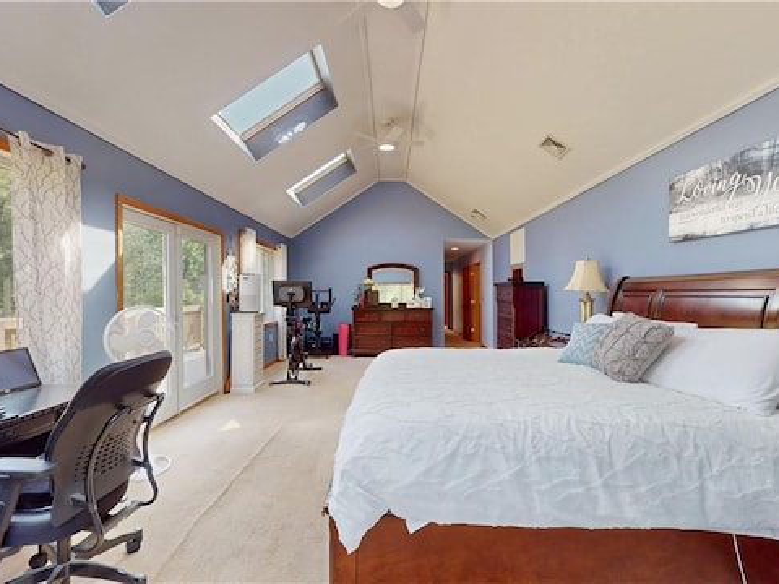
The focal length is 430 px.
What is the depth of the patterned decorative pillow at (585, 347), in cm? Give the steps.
Endpoints: (559, 361), (611, 322)
Real span ~ 40.3 cm
Span in pixels = sqrt((611 - 559)**2 + (361 - 322)**2) = 65 px
Distance = focal length * real span / span in pixels = 430 * 40.3 / 65 = 266.6 cm
